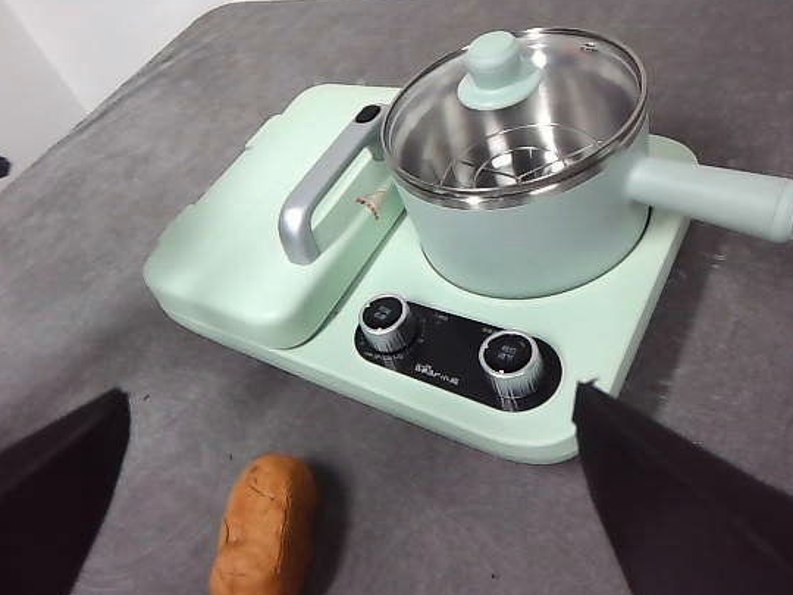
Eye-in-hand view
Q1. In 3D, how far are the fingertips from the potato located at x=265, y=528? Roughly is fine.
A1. 29 cm

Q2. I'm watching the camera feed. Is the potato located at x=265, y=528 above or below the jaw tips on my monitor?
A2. below

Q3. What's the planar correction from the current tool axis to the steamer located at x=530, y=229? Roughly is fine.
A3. 10 cm to the right, 5 cm down

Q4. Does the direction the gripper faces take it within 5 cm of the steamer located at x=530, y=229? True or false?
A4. false

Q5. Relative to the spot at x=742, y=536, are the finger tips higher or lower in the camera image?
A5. higher

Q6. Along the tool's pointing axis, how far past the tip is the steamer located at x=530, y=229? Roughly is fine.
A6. 24 cm

